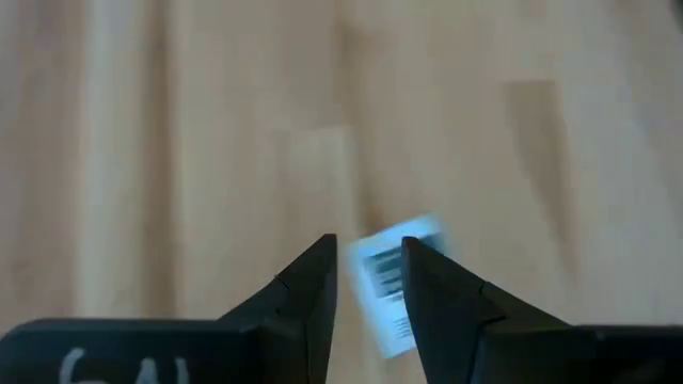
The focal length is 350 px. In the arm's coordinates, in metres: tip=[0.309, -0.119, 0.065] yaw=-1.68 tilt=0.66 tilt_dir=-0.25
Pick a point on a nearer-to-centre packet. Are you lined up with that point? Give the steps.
Nearer-to-centre packet: at (390, 283)
Where the gripper would land if lowered straight down: (353, 271)
Error right in the picture ≈ 0.018 m
Error up in the picture ≈ -0.005 m
Picture right, in the arm's axes = (cos(yaw), sin(yaw)) = (cos(-1.68), sin(-1.68)) = (-0.109, -0.994)
Picture up, in the arm's axes = (-sin(yaw), cos(yaw)) = (0.994, -0.109)
Move = error right × picture right + error up × picture up = 0.018 × (-0.109, -0.994) + (-0.005) × (0.994, -0.109) = (-0.007, -0.017) m
New position = tip + move = (0.309, -0.119) + (-0.007, -0.017) = (0.302, -0.136) m
Distance to move = √((-0.007)² + (-0.017)²) = 0.018 m
Lined up (within 0.02 m)? 0.018 < 0.02, so yes
